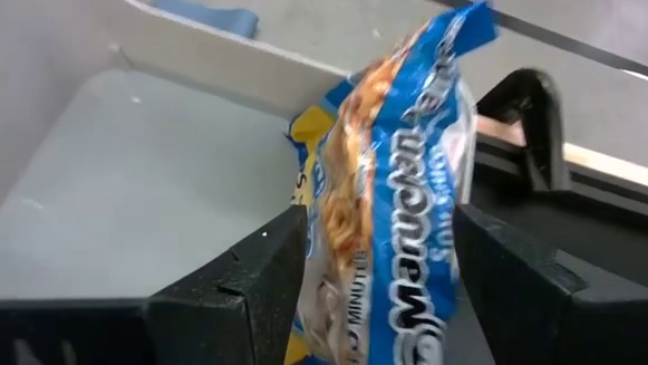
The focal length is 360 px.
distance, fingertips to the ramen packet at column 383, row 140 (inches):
1
